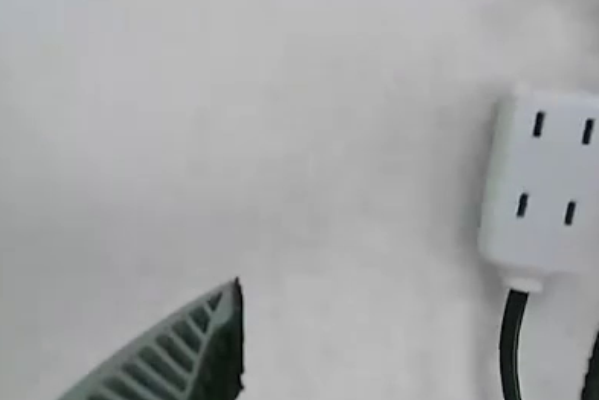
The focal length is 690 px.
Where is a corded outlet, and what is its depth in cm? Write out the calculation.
Location: (552, 180)
Endpoints: (534, 278), (569, 94)
Apparent span = sqrt((569 - 534)^2 + (278 - 94)^2) = 187 px
Real span: about 4.9 cm
Depth = focal length * real span / apparent span = 690 * 4.9 / 187 = 18.1 cm
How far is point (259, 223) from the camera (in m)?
0.195
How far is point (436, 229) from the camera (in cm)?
18.6
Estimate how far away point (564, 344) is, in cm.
18.7
